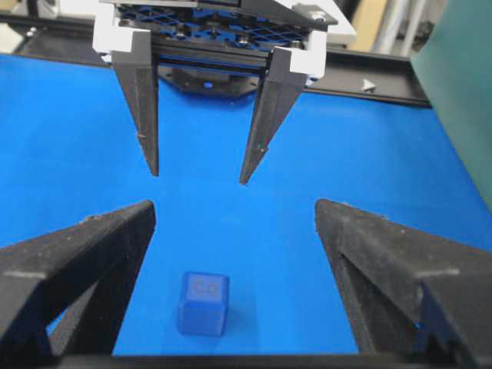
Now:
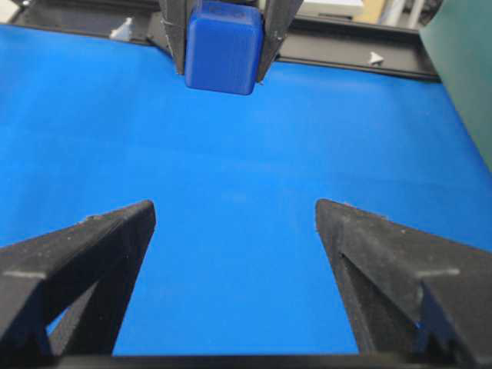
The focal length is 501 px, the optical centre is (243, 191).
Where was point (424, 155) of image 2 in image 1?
[417, 179]
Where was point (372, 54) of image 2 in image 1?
[365, 81]
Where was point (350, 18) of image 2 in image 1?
[345, 46]
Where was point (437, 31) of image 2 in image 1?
[428, 58]
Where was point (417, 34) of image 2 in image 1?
[409, 62]
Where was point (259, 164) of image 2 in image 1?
[255, 189]
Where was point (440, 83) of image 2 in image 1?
[431, 109]
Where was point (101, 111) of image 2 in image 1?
[102, 138]
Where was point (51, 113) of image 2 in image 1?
[53, 140]
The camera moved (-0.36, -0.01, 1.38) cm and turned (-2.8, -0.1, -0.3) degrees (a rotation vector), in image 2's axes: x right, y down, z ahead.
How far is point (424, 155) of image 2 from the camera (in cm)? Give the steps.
Match in image 1: (417, 179)
Lens distortion: small
Corrected for the turn = (417, 179) rotated by (2.8, 0.1, 0.3) degrees = (419, 155)
Shift in x = 419 - 424 = -5 px, too small to triangulate
Depth ~ 64.7 cm
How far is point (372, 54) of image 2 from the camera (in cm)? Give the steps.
Match in image 1: (365, 81)
Lens distortion: small
Corrected for the turn = (365, 81) rotated by (2.8, 0.1, 0.3) degrees = (368, 56)
Shift in x = 368 - 372 = -4 px, too small to triangulate
Depth ~ 83.2 cm
